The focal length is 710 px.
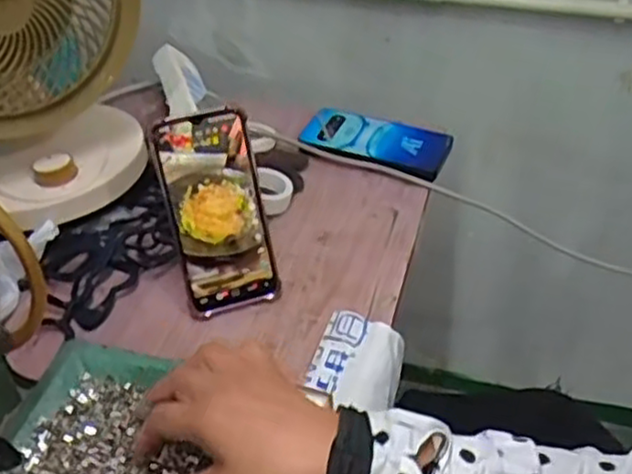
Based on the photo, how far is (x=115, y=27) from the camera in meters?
0.626

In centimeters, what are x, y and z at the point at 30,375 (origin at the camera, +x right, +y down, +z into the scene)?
(-22.6, 11.0, 57.3)

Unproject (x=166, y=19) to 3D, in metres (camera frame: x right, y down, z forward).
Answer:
(-0.221, -0.322, 1.065)

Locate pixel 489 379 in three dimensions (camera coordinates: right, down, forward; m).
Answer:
(0.346, 0.283, 1.403)

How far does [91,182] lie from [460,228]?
0.598 m

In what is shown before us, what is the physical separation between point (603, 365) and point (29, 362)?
1053mm

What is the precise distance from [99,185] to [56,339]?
15.5 cm

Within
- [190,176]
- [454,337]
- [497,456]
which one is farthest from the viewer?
[454,337]

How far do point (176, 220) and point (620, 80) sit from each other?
62.4 centimetres

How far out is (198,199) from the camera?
0.584m

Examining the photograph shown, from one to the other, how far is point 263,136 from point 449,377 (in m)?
0.824

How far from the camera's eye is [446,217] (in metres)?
1.064

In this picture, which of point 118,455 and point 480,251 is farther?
point 480,251

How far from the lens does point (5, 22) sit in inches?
22.75

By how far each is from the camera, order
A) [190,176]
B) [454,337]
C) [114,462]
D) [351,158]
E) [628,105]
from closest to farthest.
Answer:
[114,462] → [190,176] → [351,158] → [628,105] → [454,337]

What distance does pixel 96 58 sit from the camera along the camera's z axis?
0.634 m

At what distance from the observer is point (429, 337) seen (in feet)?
4.336

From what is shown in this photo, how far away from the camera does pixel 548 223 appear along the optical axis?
1.149 m

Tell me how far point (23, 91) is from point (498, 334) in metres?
0.937

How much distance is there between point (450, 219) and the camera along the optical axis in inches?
41.98

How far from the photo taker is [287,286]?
0.644m

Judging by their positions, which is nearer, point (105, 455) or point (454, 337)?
point (105, 455)

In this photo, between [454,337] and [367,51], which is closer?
[367,51]
